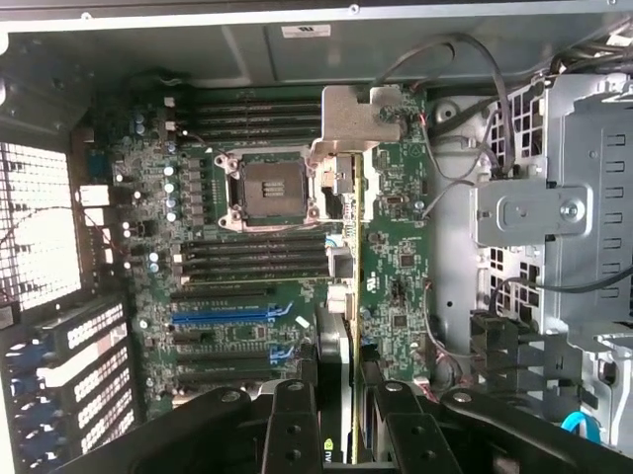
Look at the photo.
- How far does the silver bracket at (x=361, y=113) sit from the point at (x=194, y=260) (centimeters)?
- 27 centimeters
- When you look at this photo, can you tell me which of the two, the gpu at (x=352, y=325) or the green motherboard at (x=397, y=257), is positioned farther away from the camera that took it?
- the green motherboard
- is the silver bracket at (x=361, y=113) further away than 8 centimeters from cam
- yep
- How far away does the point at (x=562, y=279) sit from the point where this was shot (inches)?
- 11 inches
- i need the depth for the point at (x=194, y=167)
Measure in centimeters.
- 35 centimeters
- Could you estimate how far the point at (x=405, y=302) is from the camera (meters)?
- 0.37 meters
